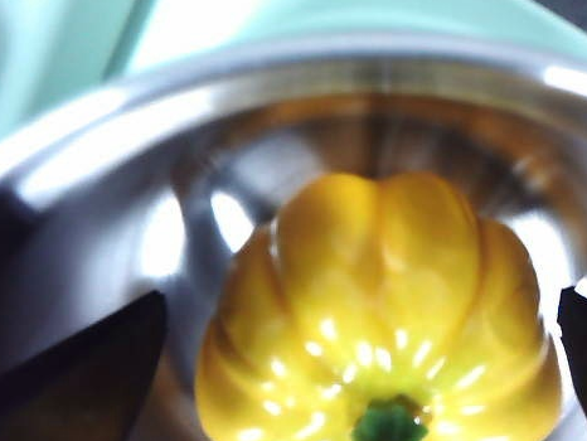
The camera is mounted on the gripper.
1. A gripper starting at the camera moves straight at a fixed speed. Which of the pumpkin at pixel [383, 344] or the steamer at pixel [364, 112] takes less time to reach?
the pumpkin
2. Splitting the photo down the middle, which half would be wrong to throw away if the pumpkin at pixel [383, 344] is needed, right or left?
right
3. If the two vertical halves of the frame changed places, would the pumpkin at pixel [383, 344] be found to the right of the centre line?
no
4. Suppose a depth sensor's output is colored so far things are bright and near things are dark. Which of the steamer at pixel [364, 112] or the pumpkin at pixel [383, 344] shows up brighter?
the steamer
